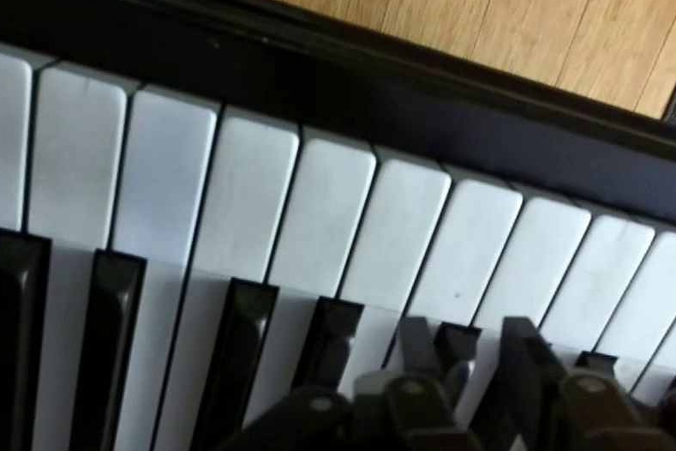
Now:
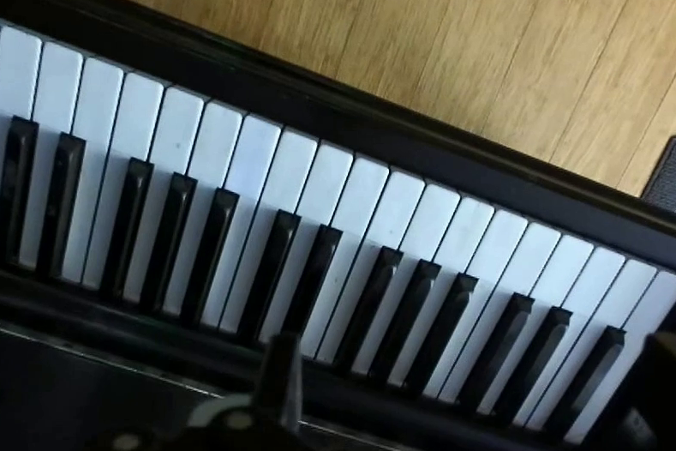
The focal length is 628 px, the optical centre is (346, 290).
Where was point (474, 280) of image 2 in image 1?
[610, 361]
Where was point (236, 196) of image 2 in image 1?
[139, 263]
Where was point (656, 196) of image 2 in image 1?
hidden
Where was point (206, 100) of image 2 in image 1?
[42, 65]
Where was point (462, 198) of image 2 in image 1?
[594, 218]
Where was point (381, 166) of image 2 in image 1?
[433, 172]
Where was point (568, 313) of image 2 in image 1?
out of view
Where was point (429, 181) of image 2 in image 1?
[530, 191]
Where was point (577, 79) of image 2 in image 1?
[569, 13]
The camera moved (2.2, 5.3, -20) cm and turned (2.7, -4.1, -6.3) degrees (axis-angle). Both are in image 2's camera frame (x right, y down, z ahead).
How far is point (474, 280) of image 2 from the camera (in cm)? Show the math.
Same point in image 1: (610, 361)
Lens distortion: small
Corrected for the turn = (610, 361) rotated by (-2.7, 4.1, 6.3) degrees = (655, 426)
Disparity in x = 655 - 474 = 181 px
Pixels from centre = 655 - 346 = 309 px
Depth = (focal length × move right - pixels from centre × move ahead) / disparity = (628 × 2.2 - 309 × (-20)) / 181 = (1381.6 - (-6180)) / 181 = 7561.6 / 181 = 41.8 cm
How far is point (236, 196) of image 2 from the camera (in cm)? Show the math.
Same point in image 1: (139, 263)
Lens distortion: small
Corrected for the turn = (139, 263) rotated by (-2.7, 4.1, 6.3) degrees = (190, 273)
Disparity in y = 273 - 196 = 77 px
Pixels from centre = 273 - 290 = -17 px
Depth = (focal length × move down - pixels from centre × move ahead) / disparity = (628 × 5.3 - (-17) × (-20)) / 77 = (3328.4 - 340) / 77 = 2988.4 / 77 = 38.8 cm
